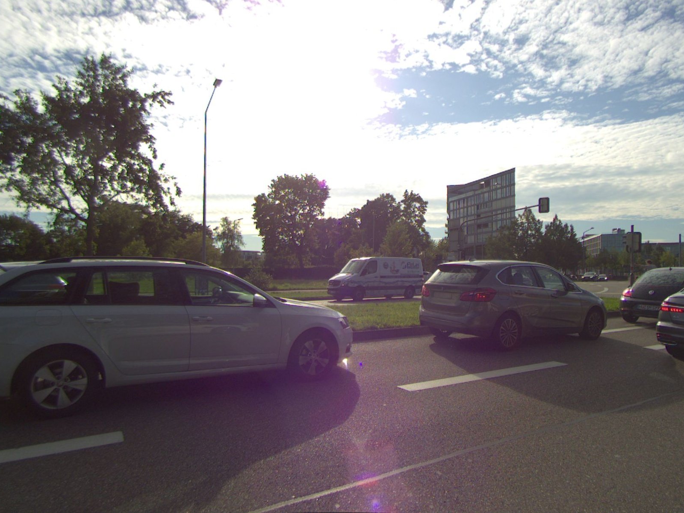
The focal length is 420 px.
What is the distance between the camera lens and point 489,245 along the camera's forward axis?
7311 centimetres

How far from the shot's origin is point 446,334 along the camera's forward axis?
8.72m

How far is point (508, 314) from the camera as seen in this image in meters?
7.43

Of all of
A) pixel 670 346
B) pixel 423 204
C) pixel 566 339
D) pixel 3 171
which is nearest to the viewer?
pixel 670 346

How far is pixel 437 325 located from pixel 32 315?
6170 mm

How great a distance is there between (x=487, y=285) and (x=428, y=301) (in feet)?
3.83

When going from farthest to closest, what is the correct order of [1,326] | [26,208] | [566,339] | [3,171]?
[26,208] → [3,171] → [566,339] → [1,326]

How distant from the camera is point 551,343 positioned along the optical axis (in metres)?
7.81

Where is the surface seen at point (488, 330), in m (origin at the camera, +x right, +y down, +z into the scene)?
(2.56, 1.24, 7.32)

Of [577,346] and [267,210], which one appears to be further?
[267,210]

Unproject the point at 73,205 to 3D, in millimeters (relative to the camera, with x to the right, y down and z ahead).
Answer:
(-13357, -2422, 21002)

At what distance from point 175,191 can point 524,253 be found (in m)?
68.3

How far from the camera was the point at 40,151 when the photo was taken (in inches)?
752

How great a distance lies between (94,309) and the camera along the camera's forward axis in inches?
162

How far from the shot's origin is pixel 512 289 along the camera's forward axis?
7418 mm

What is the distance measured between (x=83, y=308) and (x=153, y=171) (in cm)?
1713

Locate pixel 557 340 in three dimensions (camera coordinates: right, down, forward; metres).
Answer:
(4.16, 1.56, 8.09)

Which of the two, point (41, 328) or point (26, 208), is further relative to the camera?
point (26, 208)

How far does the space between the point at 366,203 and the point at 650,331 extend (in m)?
73.8

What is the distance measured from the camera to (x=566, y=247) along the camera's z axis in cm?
7930

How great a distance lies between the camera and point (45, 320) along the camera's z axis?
390cm

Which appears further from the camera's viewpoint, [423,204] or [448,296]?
[423,204]

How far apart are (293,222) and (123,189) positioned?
58.0m
